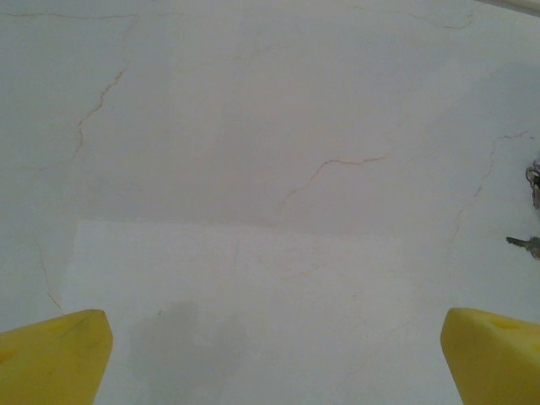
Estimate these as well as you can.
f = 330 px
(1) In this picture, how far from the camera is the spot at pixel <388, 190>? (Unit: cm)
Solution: ~33.6 cm.
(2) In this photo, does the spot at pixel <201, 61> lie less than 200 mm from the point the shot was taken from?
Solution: No.
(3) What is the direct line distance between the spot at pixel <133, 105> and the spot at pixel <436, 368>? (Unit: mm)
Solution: ~356 mm.
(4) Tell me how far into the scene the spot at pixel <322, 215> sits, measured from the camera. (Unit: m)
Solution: ~0.309 m.
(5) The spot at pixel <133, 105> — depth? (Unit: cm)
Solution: ~29.4 cm.
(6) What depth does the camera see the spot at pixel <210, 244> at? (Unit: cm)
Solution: ~27.4 cm.
